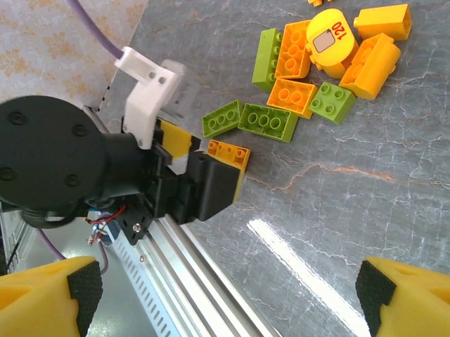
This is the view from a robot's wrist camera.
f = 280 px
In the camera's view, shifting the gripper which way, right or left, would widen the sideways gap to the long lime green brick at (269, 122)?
Left
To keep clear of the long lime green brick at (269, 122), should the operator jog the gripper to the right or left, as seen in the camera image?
Left
